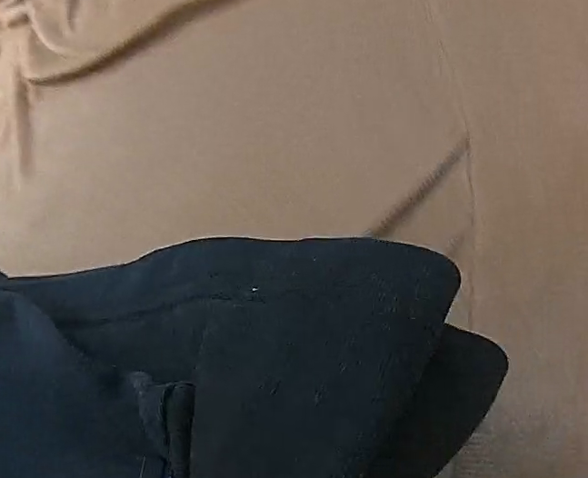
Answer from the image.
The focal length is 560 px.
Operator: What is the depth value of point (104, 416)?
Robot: Its depth is about 0.140 metres.
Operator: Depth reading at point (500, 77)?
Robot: I'd say 0.222 metres.
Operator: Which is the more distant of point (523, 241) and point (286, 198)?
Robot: Point (286, 198) lies farther out.
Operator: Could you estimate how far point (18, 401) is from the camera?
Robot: I'd estimate 0.148 metres.
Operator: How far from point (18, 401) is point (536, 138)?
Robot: Approximately 0.195 metres.
